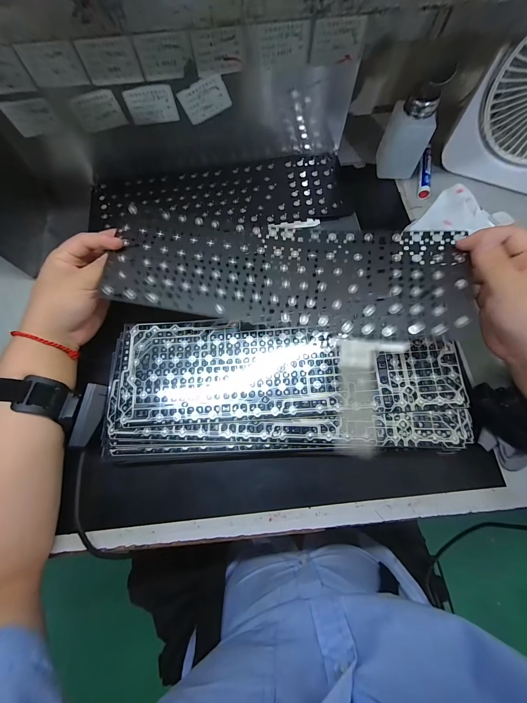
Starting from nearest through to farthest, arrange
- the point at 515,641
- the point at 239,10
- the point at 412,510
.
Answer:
the point at 239,10, the point at 412,510, the point at 515,641

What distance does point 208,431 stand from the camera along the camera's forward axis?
0.28 meters

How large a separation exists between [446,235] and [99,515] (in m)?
0.48

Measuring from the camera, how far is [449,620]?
0.762 ft

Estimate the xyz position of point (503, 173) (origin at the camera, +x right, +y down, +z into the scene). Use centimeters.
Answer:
(35.2, -26.1, 39.6)

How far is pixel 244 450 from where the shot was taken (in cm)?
28.0

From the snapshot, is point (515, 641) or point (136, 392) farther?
point (515, 641)

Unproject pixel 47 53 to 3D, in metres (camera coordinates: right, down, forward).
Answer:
(-0.236, -0.325, 0.295)

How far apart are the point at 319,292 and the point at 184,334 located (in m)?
0.16

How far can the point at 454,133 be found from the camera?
15.38 inches

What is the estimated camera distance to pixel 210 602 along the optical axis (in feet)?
1.43

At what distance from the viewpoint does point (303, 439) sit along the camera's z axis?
0.915 ft

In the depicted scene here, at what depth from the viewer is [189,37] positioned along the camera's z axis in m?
0.30

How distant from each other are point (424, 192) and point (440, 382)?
30.7cm

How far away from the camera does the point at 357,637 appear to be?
22.6 cm

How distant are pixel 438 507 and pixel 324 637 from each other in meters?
0.16

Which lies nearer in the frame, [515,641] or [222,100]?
[222,100]

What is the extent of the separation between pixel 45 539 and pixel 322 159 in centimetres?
60.7

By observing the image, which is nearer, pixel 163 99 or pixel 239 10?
pixel 239 10

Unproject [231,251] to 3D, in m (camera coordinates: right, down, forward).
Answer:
(-0.036, -0.111, 0.300)

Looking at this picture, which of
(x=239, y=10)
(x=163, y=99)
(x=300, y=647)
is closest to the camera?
(x=239, y=10)

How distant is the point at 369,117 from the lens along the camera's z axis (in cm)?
48.8

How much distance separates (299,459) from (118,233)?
317 millimetres
